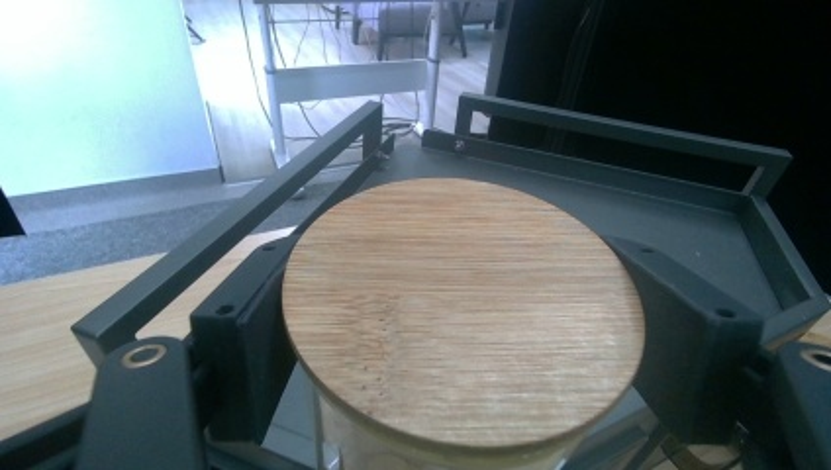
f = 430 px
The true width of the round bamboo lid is 0.063 m.
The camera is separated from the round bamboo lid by 0.074 m.
